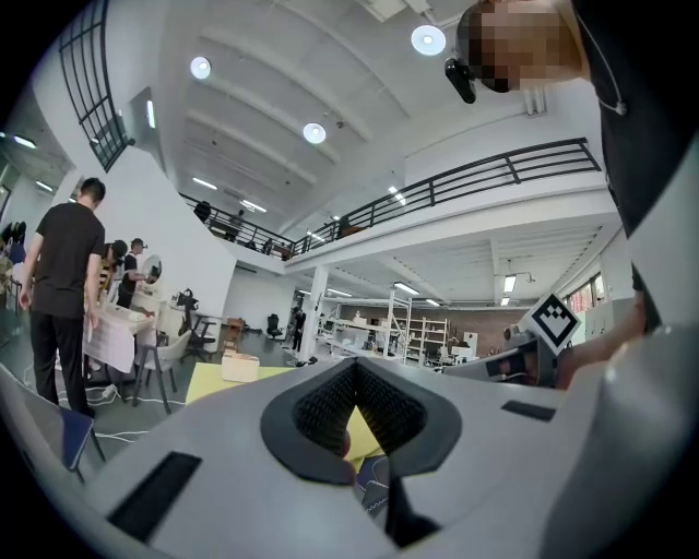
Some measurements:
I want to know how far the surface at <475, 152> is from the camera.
Around 202.3 centimeters.
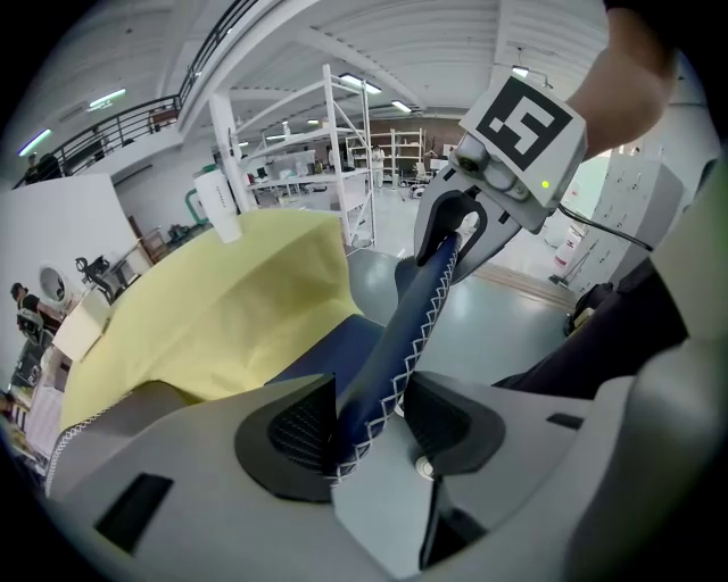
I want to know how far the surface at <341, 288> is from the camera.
Around 58.3 centimeters.
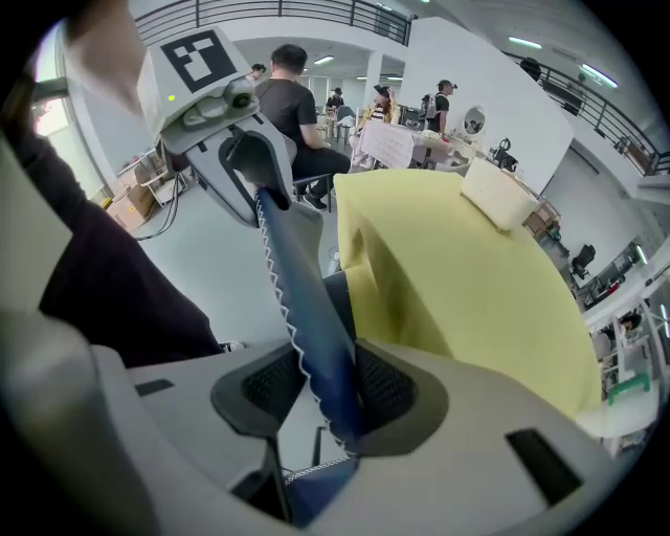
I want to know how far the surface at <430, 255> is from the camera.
Around 24.1 centimeters.
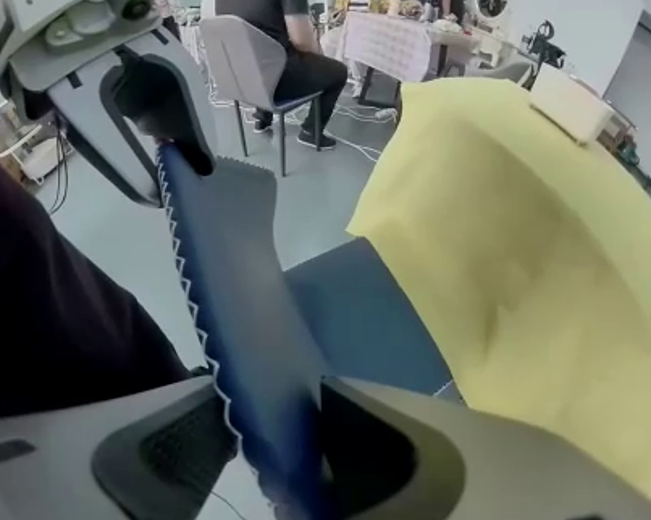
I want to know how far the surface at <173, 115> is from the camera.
Around 14.0 centimeters.
